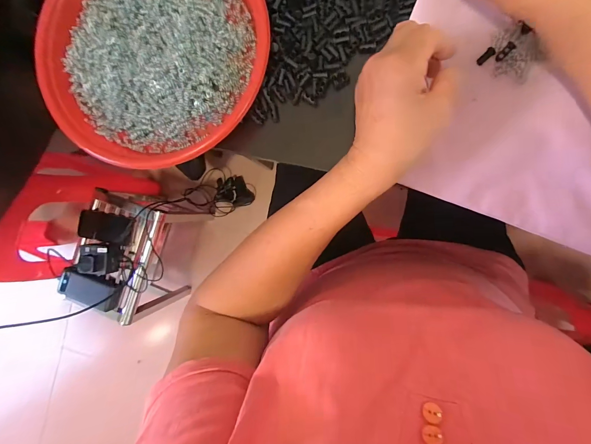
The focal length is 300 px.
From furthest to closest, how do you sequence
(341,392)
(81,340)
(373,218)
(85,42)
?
(81,340)
(373,218)
(85,42)
(341,392)

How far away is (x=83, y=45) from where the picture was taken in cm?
32.2

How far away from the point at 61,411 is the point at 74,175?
3.579 ft

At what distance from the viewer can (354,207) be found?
0.834 feet

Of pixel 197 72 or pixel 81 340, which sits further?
pixel 81 340

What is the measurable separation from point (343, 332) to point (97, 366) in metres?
1.69

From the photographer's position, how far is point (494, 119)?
0.25m

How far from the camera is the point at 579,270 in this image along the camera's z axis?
2.885 feet

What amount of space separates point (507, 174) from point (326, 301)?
0.663 feet

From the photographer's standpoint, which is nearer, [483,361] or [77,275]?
[483,361]

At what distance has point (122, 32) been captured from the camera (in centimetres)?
31.6

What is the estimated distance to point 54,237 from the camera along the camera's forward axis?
1255mm

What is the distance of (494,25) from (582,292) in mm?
1008

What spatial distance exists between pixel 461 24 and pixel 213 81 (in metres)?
0.25

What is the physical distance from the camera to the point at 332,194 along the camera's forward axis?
0.25 m

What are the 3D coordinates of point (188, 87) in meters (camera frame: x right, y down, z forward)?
(-0.105, -0.134, 0.301)

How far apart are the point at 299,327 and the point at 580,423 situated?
18.4 cm

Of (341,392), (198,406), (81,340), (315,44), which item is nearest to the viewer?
(341,392)

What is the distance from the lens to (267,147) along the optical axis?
31.1 cm

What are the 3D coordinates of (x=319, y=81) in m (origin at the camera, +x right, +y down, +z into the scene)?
(0.025, -0.139, 0.291)

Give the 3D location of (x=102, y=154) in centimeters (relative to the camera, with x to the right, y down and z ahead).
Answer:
(-19.4, -6.9, 31.5)

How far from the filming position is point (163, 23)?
1.012 feet
